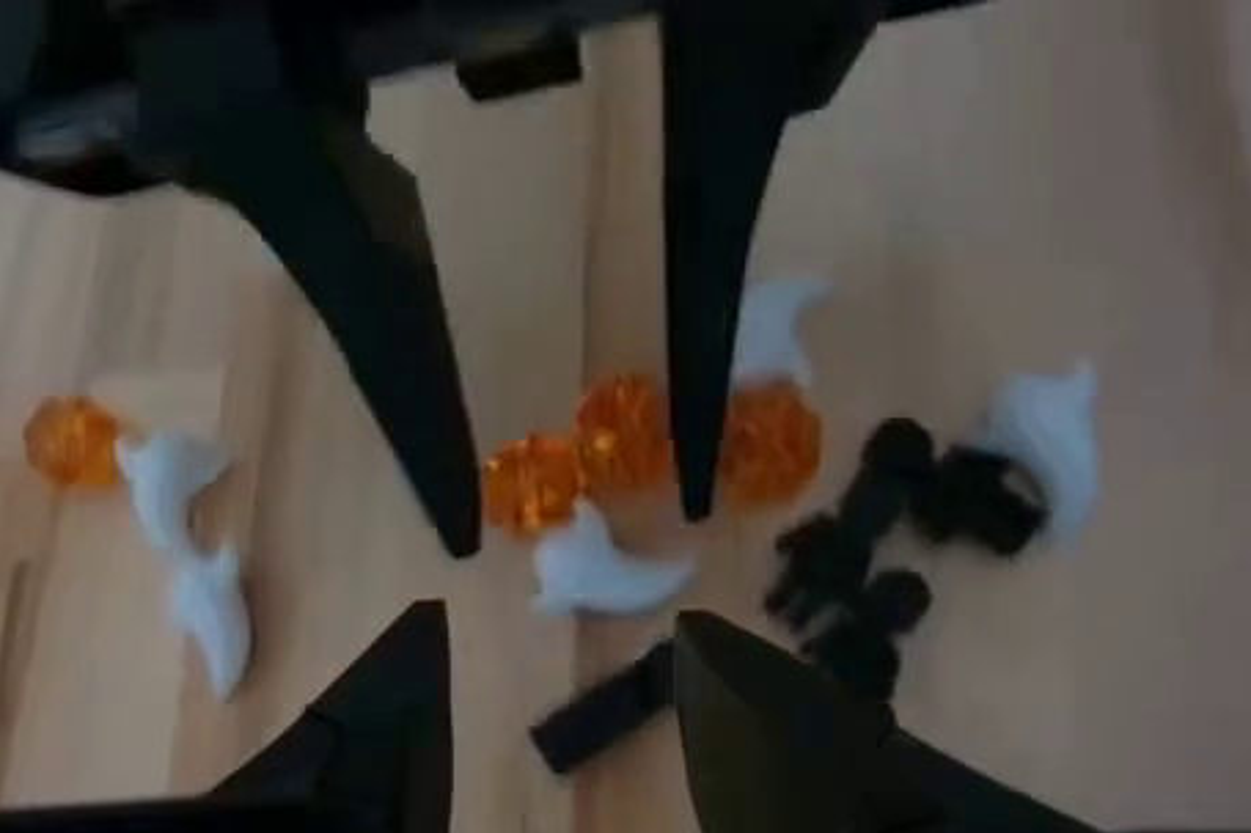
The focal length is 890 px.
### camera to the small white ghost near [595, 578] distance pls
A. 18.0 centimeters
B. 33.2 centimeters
A

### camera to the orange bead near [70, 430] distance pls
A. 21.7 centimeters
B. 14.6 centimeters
A

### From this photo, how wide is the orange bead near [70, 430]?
2.1 centimeters.

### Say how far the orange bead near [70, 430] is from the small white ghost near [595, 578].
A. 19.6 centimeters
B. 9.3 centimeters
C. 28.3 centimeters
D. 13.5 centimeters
D

